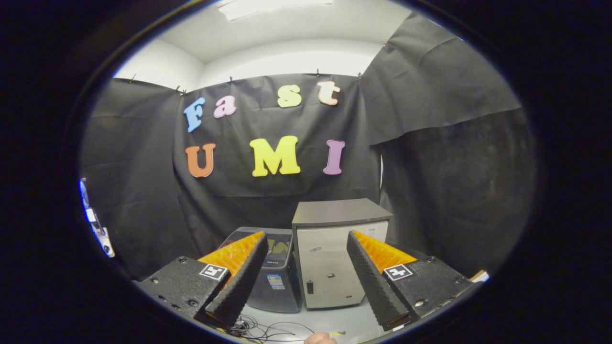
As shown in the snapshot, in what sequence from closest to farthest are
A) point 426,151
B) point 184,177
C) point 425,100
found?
point 425,100 → point 426,151 → point 184,177

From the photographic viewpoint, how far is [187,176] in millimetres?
1041

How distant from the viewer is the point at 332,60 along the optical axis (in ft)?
3.581

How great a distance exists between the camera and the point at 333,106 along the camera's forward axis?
112.3 cm

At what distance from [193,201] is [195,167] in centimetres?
34.0

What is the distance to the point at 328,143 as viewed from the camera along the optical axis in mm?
1117

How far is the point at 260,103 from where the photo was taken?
1092 mm

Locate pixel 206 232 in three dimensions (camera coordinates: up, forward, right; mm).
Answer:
(-638, 1093, -972)

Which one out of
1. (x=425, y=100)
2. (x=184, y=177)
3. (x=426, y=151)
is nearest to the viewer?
(x=425, y=100)

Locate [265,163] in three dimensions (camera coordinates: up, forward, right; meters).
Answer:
(0.085, 1.095, -0.328)

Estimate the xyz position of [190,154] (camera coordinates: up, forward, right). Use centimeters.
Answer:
(19.1, 105.4, -107.1)

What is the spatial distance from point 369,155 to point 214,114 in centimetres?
135.5

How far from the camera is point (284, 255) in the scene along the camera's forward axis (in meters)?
0.658

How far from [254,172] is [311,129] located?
55.9 centimetres

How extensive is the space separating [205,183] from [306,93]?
47.44 inches

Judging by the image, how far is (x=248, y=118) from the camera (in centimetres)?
108.2

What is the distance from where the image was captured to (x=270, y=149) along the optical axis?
1.095 meters

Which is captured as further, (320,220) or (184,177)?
(184,177)

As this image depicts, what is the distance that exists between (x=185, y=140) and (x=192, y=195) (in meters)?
0.591

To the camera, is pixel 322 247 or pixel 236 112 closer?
pixel 322 247

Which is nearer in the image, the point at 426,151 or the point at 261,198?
the point at 426,151

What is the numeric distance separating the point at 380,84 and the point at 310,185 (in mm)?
1002

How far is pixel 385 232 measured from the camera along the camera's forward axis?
19.48 inches
